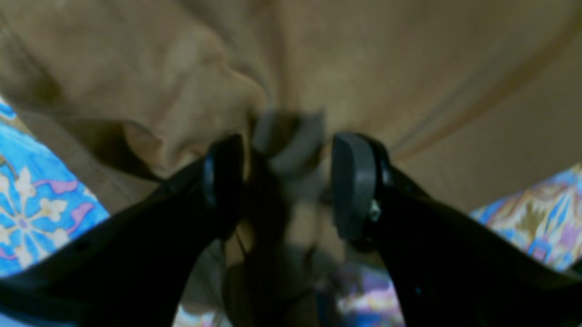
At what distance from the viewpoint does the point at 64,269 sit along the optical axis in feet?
0.153

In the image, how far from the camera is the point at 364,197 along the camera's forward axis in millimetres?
82

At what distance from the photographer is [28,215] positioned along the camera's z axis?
12.1 cm

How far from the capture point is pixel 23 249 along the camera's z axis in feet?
0.411

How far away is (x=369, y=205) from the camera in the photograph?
0.083 meters

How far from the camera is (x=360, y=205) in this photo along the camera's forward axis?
0.274 ft

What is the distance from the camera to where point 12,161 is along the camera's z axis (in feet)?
0.375
